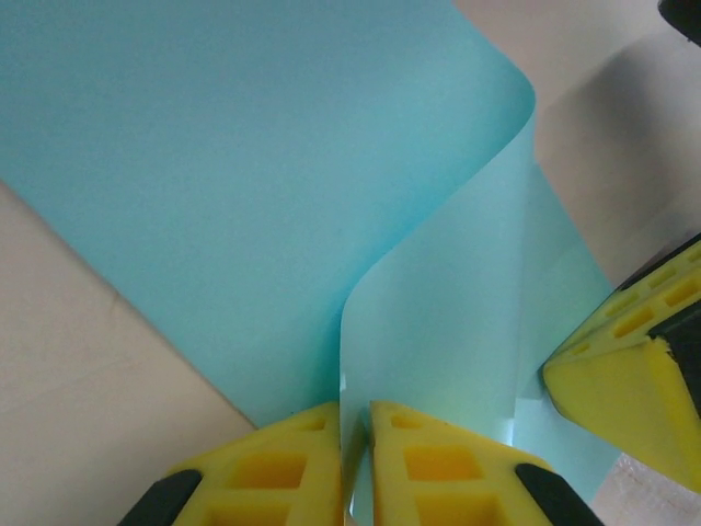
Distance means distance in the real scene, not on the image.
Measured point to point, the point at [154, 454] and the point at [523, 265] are 10 cm apart.
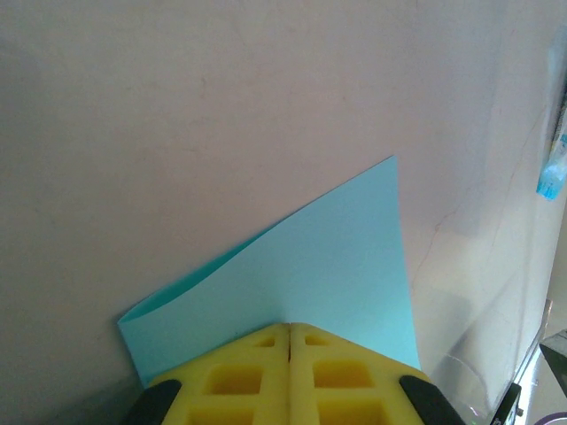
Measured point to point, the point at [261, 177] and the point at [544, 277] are 51 cm apart.
